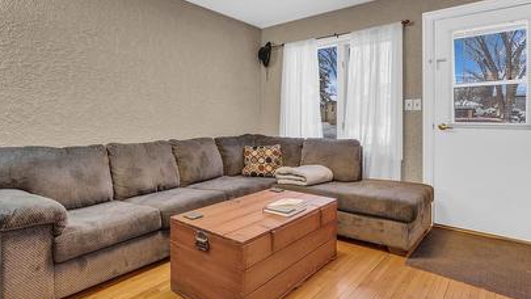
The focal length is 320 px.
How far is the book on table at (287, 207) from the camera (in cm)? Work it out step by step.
Opposite edges: (264, 207), (307, 207)
True span ≈ 29.1 cm
Span in pixels = 307 - 264 = 43 px
Depth = focal length * true span / span in pixels = 320 * 29.1 / 43 = 216.6 cm
